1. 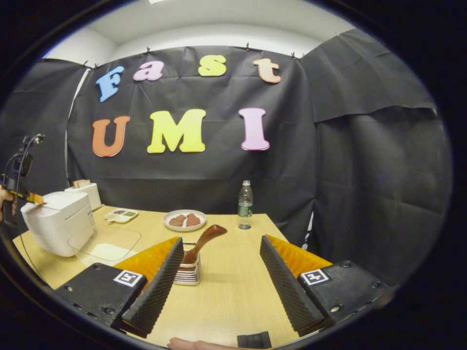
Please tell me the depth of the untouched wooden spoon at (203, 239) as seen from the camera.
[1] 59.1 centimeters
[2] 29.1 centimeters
2
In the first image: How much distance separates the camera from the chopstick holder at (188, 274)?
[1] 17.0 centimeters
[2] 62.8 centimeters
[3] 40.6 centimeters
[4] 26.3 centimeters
4
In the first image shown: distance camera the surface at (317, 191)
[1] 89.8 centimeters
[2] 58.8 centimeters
1
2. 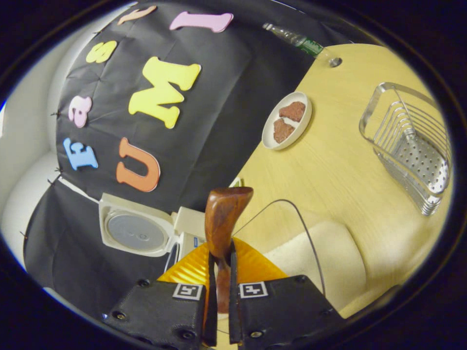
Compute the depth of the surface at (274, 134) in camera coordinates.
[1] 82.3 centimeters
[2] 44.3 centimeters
2
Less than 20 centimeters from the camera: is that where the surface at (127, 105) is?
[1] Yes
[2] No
2
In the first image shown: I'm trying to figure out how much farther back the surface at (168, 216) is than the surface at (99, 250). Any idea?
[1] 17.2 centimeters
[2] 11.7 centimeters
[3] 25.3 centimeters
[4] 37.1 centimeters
4
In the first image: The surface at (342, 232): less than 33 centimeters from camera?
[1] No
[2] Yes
1
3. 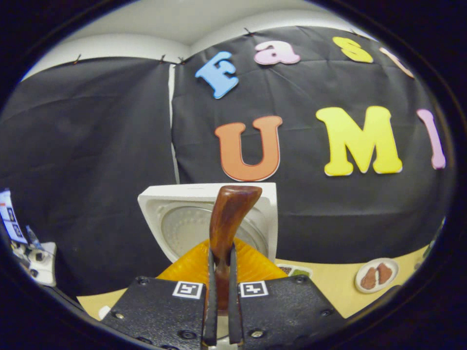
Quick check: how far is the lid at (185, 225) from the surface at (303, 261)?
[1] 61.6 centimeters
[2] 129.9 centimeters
1
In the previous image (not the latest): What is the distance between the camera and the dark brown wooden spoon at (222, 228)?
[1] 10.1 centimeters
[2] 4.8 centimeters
1
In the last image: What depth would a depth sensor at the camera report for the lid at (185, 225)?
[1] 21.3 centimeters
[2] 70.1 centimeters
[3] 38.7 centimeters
1
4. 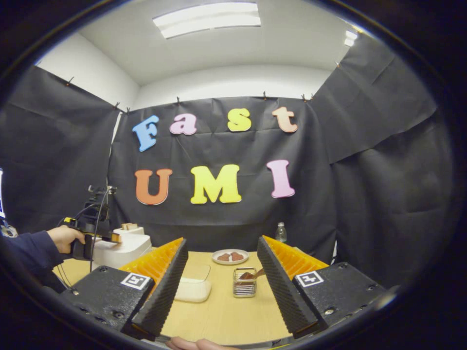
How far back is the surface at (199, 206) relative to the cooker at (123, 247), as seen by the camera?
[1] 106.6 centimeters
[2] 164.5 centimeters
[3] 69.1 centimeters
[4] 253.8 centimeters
3
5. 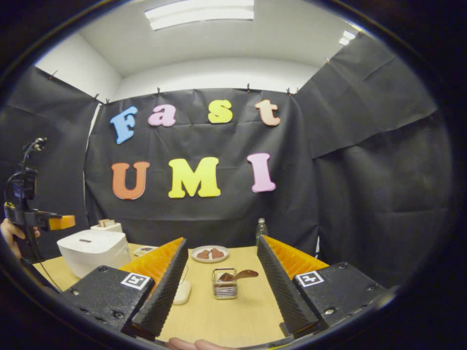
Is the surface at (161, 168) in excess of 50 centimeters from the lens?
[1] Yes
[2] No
1
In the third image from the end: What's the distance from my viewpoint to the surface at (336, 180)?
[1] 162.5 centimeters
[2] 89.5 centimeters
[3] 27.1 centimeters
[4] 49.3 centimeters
4
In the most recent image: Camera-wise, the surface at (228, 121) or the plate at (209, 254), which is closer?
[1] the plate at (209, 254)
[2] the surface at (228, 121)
1
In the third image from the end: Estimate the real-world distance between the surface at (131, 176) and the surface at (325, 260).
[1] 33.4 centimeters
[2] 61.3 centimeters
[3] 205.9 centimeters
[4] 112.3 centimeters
4
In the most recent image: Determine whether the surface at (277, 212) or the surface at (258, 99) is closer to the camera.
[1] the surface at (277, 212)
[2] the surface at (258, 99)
1
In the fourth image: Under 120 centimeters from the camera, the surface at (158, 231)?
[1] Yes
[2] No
1
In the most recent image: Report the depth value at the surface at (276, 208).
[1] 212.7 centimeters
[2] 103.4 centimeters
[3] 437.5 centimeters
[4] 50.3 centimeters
2
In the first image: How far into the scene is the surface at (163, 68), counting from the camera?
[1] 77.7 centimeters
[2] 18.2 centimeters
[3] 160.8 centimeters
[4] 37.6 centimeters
1
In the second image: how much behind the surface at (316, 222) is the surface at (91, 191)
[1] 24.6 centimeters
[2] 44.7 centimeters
2
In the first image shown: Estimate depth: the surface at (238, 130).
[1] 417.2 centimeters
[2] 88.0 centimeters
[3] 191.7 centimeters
2
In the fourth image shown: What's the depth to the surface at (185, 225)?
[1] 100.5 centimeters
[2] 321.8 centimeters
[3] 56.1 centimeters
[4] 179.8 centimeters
1
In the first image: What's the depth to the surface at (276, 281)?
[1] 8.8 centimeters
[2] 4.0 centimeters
1
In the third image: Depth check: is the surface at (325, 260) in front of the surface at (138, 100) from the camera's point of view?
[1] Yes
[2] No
1
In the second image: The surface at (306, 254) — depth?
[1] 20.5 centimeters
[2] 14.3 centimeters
1
